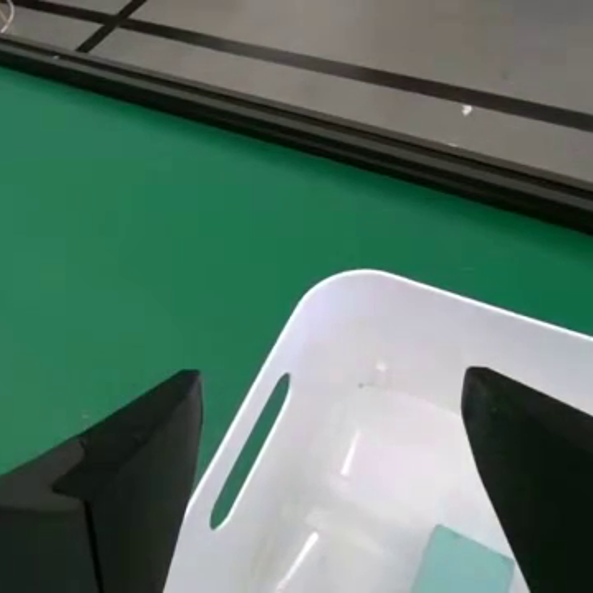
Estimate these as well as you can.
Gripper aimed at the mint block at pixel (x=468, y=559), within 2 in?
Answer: No.
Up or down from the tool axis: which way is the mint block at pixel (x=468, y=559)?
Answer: Down.
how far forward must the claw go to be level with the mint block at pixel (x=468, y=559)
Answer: Roughly 45 mm.
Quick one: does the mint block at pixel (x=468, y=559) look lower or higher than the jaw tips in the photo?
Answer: Lower.
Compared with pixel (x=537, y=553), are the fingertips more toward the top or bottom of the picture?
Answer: Top.
